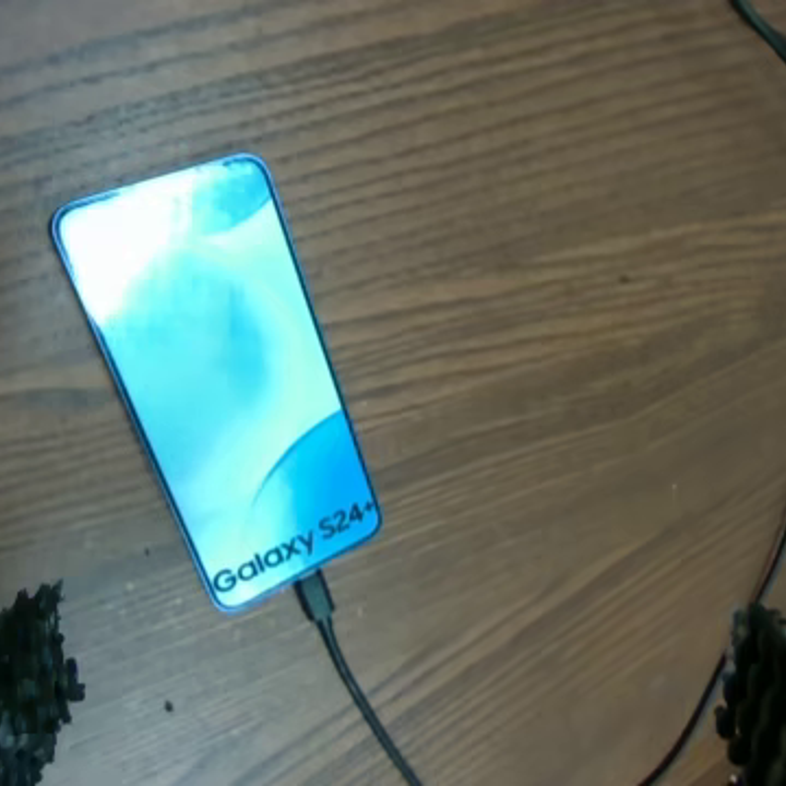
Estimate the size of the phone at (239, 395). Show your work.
Physical size ≈ 15.8 cm
Endpoints: (150, 180), (312, 571)
Size in pixels = √((312 − 150)² + (571 − 180)²) = 423 px
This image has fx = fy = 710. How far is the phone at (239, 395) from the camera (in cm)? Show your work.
Depth = focal length × physical size ÷ size in pixels = 710 × 15.8 ÷ 423 = 26.5 cm
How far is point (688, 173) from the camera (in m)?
0.367
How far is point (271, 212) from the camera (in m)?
0.255
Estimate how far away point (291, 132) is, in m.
0.264
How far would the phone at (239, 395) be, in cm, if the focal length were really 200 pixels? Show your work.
Depth = focal length × physical size ÷ size in pixels = 200 × 15.8 ÷ 423 = 7.5 cm
